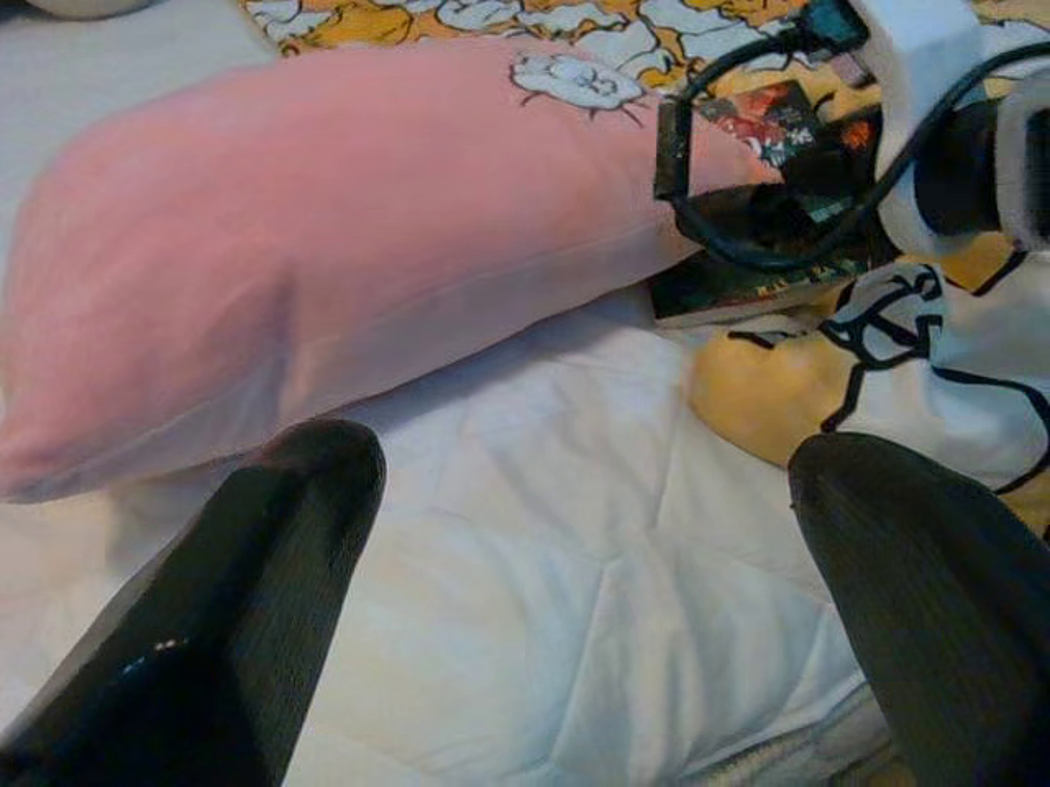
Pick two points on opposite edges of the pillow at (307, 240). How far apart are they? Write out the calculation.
Actual span ≈ 18.1 cm
Opposite edges: (244, 71), (365, 395)
Apparent span = √((365 − 244)² + (395 − 71)²) = 346 px
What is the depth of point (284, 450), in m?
0.083
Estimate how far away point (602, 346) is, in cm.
40.0
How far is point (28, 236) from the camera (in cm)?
28.0
